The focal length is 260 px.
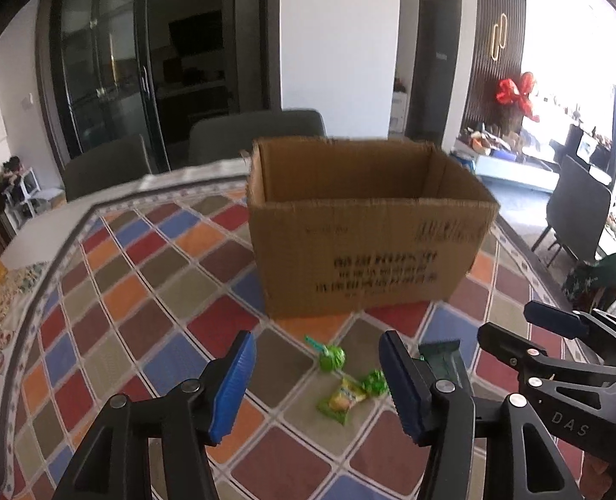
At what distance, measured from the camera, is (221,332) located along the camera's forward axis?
0.27 metres

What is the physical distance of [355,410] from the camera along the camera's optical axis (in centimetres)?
20.6

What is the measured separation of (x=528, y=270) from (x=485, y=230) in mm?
245

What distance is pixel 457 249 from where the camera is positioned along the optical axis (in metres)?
0.23

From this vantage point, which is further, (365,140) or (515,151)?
(515,151)

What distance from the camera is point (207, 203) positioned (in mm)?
475

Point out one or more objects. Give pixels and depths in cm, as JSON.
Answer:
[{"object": "open cardboard box", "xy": [363, 243], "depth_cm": 21.3}, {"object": "green lollipop", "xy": [331, 356], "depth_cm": 22.5}, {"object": "yellow-green wrapped candy", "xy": [342, 401], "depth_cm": 20.0}]

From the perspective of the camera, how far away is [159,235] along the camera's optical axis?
1.332 feet

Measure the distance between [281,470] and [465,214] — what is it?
274 millimetres

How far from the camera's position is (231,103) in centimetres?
138.2

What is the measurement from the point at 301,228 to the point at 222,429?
15.2cm

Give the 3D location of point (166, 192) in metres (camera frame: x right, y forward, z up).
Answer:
(-0.322, 0.527, 0.136)

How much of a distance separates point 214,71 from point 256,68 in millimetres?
1989

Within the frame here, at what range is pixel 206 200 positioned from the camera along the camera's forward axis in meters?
0.48

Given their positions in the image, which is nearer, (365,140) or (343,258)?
(343,258)

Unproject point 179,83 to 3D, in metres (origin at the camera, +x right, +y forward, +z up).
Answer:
(-1.607, 2.509, 2.108)

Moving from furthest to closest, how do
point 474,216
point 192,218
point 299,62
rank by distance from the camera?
point 299,62 > point 192,218 > point 474,216

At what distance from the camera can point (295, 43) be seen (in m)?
0.97
